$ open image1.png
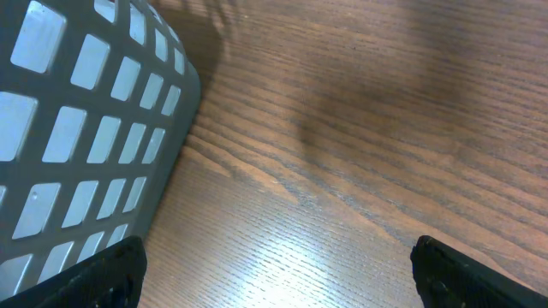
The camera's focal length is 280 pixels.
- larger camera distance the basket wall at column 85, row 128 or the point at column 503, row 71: The point at column 503, row 71
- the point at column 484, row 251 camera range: 18 cm
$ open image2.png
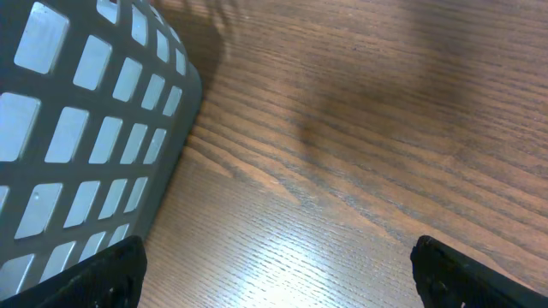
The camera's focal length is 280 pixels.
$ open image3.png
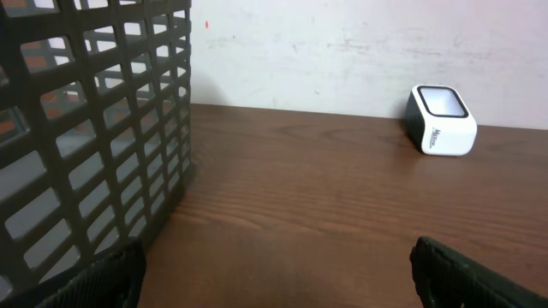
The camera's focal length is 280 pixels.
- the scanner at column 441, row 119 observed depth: 44 cm
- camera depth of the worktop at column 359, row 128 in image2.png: 21 cm
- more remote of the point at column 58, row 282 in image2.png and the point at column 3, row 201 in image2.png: The point at column 3, row 201 in image2.png
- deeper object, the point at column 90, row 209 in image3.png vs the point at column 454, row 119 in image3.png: The point at column 454, row 119 in image3.png
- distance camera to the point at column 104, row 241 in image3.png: 20 cm
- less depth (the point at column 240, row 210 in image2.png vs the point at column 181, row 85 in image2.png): The point at column 181, row 85 in image2.png
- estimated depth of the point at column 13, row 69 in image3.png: 11 cm
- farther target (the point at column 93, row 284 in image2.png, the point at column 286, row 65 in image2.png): The point at column 286, row 65 in image2.png
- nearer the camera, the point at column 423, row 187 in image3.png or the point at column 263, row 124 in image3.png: The point at column 423, row 187 in image3.png
